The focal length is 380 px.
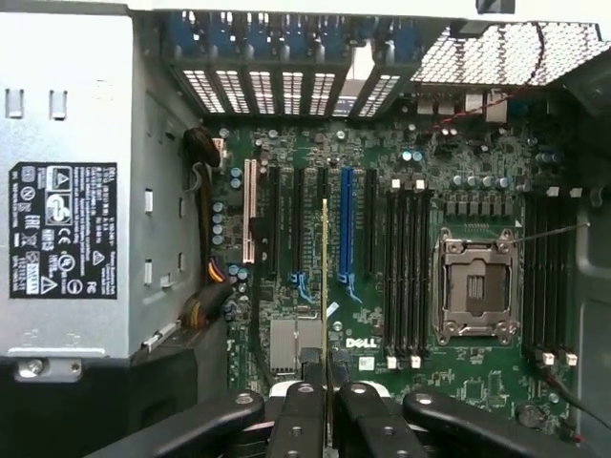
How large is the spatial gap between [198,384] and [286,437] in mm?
153

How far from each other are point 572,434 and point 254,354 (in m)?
0.286

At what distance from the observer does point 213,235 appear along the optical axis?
322 mm

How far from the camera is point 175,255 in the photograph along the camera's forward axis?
0.824 ft

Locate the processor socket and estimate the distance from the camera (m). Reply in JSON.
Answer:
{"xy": [474, 287], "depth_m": 0.329}

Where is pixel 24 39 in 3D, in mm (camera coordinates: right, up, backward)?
(-130, 90, -173)

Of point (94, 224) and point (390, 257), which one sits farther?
point (390, 257)

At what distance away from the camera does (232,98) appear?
0.278 metres

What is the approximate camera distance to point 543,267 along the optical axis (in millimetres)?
331

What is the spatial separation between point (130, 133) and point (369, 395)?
0.156 meters

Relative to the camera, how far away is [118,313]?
17.8 centimetres

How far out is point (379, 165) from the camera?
1.077 ft

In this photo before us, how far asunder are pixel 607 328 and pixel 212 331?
0.313 meters

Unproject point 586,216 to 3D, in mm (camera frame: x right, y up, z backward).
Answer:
(249, 16, -329)

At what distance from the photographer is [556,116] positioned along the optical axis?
332mm

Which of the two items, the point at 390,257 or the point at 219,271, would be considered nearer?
the point at 219,271

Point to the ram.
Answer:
[326, 287]

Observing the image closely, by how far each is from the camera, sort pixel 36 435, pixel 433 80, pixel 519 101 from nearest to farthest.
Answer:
pixel 36 435
pixel 433 80
pixel 519 101

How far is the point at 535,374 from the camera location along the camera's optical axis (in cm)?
33.4
